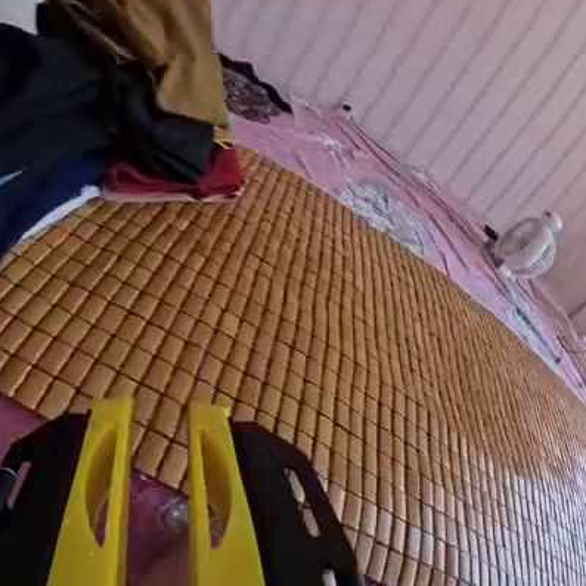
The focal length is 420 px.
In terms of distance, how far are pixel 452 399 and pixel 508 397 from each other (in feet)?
0.845

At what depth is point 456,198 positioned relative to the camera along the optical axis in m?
2.071

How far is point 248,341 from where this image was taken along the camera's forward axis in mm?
489

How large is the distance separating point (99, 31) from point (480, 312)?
3.370 feet

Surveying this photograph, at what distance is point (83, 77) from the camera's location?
33.0 cm

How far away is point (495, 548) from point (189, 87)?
738mm

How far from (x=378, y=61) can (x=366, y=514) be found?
196.4 cm

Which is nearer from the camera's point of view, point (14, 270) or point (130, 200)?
point (14, 270)

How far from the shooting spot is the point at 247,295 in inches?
21.65

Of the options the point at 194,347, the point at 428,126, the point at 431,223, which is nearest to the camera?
the point at 194,347

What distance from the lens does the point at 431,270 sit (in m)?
1.060

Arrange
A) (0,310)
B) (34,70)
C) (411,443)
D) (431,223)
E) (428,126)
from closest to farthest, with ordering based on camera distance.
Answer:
(34,70), (0,310), (411,443), (431,223), (428,126)

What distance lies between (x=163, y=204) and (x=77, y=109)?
255mm

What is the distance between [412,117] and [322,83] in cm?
44.1

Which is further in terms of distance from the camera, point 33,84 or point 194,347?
point 194,347

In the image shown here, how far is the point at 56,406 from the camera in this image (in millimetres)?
299

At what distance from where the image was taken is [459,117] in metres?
1.934

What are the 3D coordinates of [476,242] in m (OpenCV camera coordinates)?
(0.720, -0.218, 1.619)

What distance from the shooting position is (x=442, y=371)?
746 mm

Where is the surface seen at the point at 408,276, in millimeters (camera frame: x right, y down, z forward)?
(255, -42, 936)

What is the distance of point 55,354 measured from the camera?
333mm

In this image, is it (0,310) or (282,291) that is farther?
(282,291)

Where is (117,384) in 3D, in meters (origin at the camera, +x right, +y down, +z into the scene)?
(-0.158, 0.080, 0.346)
